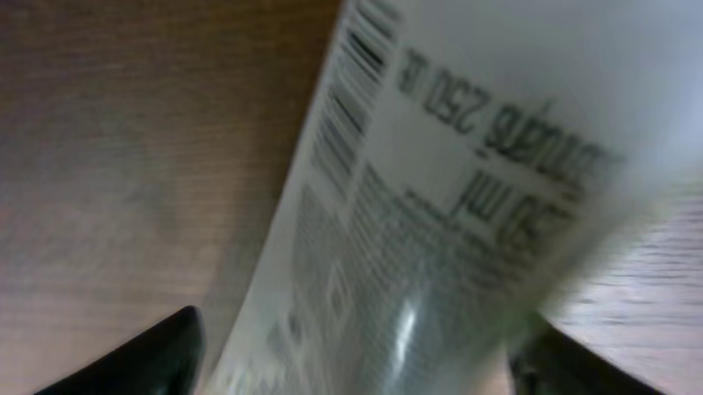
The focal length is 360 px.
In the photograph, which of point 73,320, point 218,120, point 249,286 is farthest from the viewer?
point 73,320

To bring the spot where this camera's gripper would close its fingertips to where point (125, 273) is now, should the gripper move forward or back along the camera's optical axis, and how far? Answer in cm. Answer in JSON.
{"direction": "forward", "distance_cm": 3.5}

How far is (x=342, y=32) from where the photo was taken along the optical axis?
0.076m

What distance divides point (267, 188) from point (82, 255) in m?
0.083

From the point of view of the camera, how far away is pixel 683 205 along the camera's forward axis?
83 mm

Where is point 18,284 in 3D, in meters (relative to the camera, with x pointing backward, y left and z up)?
(-0.145, 0.136, -0.037)

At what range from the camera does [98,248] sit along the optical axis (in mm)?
125

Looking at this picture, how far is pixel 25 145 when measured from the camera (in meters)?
0.106

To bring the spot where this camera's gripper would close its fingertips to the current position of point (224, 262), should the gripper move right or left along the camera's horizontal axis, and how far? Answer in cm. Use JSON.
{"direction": "left", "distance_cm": 4.1}

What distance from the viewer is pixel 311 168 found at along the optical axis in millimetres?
94

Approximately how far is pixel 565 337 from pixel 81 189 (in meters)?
0.138

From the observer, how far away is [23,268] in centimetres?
13.9

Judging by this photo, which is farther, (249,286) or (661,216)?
(249,286)

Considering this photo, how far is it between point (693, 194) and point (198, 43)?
0.392 feet

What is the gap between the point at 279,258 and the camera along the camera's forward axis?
0.113m

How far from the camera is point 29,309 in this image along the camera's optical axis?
15.4 cm

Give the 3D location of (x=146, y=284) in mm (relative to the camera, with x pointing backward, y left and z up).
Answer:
(-132, 75, -33)

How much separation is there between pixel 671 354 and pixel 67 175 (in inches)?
7.65

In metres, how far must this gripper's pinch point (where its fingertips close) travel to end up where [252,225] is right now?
0.041

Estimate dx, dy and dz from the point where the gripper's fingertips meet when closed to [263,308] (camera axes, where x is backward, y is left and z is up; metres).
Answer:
(-0.032, 0.030, -0.005)

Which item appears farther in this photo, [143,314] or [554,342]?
[143,314]

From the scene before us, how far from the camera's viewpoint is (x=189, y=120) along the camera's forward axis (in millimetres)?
93

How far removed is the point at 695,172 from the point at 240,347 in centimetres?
15.2

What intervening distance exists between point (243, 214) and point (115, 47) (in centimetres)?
5.3

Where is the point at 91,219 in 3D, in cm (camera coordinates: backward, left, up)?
(-11.8, 8.6, -0.8)

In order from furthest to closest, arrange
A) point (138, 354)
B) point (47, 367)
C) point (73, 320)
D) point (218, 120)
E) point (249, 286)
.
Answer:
point (47, 367)
point (73, 320)
point (249, 286)
point (218, 120)
point (138, 354)

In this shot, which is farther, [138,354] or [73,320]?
[73,320]
